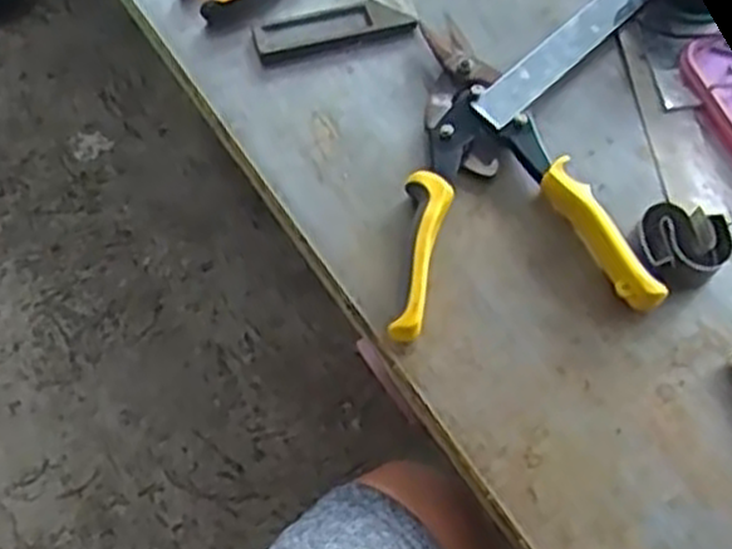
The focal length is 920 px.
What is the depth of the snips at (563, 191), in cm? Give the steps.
Edge pixels: (421, 26), (421, 330)
Real size: about 19.1 cm
Size in pixels = 330 - 26 = 304 px
Distance = focal length * real size / size in pixels = 920 * 19.1 / 304 = 57.8 cm
